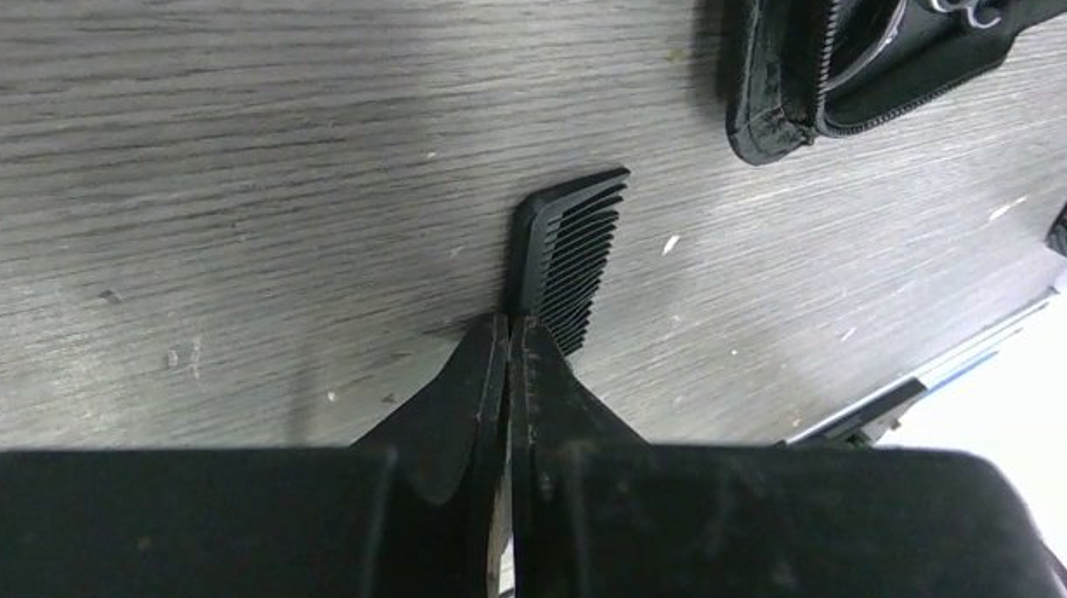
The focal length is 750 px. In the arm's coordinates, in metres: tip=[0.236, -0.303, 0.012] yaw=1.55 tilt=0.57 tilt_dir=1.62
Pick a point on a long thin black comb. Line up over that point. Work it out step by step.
Long thin black comb: at (562, 229)
Where the gripper would land: (495, 320)
Offset right in the picture: about 0.012 m
Offset up in the picture: about 0.023 m
Picture right, in the arm's axes = (cos(yaw), sin(yaw)) = (cos(1.55), sin(1.55)) = (0.021, 1.000)
Picture up, in the arm's axes = (-sin(yaw), cos(yaw)) = (-1.000, 0.021)
Move = offset right * picture right + offset up * picture up = 0.012 * (0.021, 1.000) + 0.023 * (-1.000, 0.021) = (-0.023, 0.012) m
Goal = tip + move = (0.236, -0.303) + (-0.023, 0.012) = (0.213, -0.291) m
Distance to move = sqrt((-0.023)^2 + 0.012^2) = 0.026 m
Lined up already (within 0.02 m)? 0.026 >= 0.02, so no
